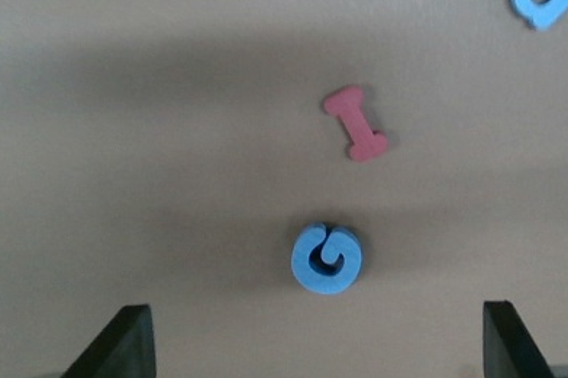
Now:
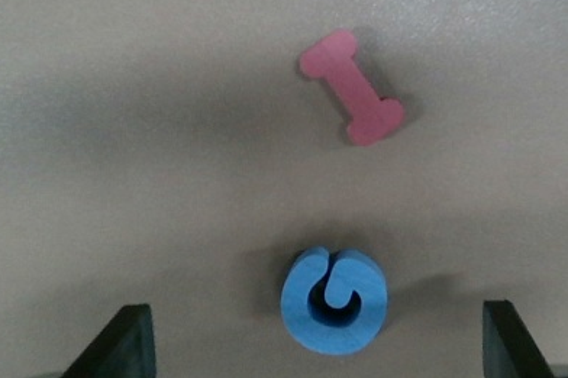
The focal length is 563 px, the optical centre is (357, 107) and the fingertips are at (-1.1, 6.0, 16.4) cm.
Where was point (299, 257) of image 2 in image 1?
[306, 227]
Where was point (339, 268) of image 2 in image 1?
[332, 238]
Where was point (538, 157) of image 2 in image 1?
[470, 180]
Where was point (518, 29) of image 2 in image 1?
[467, 97]
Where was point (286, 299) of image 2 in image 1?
[294, 254]
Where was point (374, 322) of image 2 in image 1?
[352, 275]
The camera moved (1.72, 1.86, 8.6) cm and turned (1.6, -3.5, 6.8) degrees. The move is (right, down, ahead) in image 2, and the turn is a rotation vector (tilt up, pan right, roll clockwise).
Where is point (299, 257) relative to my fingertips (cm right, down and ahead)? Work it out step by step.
Match in image 1: (306, 227)
Lens distortion: small
With the camera's turn undone = (306, 227) rotated by (-1.6, 3.5, -6.8) degrees = (356, 246)
Shift in x = 356 - 299 = 57 px
Pixels from centre = 356 - 357 = -1 px
Depth = (focal length * move right - pixels from centre * move ahead) / shift = (563 * 1.72 - (-1) * 8.6) / 57 = (968.36 - (-8.6)) / 57 = 976.96 / 57 = 17.1 cm
Right of the camera = (x - centre x) * depth / focal length = (299 - 357) * 17.1 / 563 = -1.8 cm
Down from the camera = (y - centre y) * depth / focal length = (257 - 107) * 17.1 / 563 = 4.6 cm
Offset = (right, down, depth) - fingertips = (-1.8, 4.6, 17.1) - (-1.1, 6.0, 16.4) = (-0.7, -1.4, 0.7) cm
Between the fingers? maybe
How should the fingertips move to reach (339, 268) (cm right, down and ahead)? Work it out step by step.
Match in image 1: (332, 238)
Lens distortion: small
With the camera's turn undone = (332, 238) rotated by (-1.6, 3.5, -6.8) degrees = (383, 255)
Shift in x = 383 - 339 = 44 px
Pixels from centre = 383 - 357 = 26 px
Depth = (focal length * move right - pixels from centre * move ahead) / shift = (563 * 1.72 - 26 * 8.6) / 44 = (968.36 - 223.6) / 44 = 744.76 / 44 = 16.9 cm
Right of the camera = (x - centre x) * depth / focal length = (339 - 357) * 16.9 / 563 = -0.5 cm
Down from the camera = (y - centre y) * depth / focal length = (268 - 107) * 16.9 / 563 = 4.8 cm
Offset = (right, down, depth) - fingertips = (-0.5, 4.8, 16.9) - (-1.1, 6.0, 16.4) = (0.6, -1.2, 0.5) cm
Between the fingers? maybe
